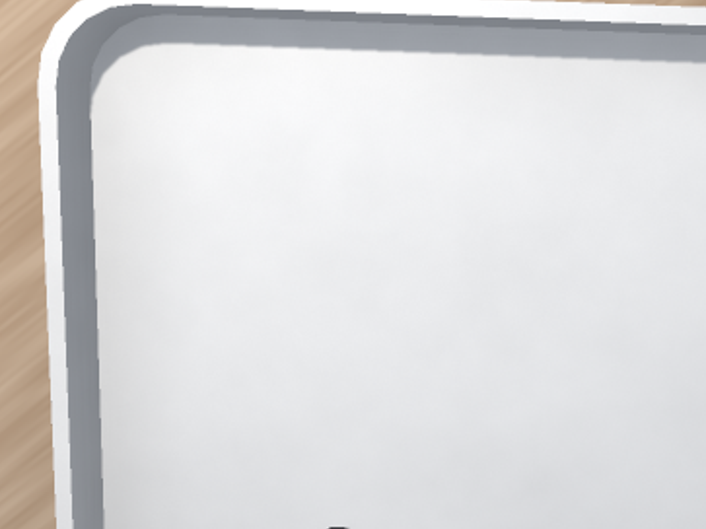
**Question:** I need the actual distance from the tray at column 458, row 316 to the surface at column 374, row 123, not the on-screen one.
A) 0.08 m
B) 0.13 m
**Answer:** A)

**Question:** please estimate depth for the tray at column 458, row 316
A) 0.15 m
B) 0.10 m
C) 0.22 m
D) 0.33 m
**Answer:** D)

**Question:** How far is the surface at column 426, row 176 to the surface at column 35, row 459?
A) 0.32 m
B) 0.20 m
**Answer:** B)

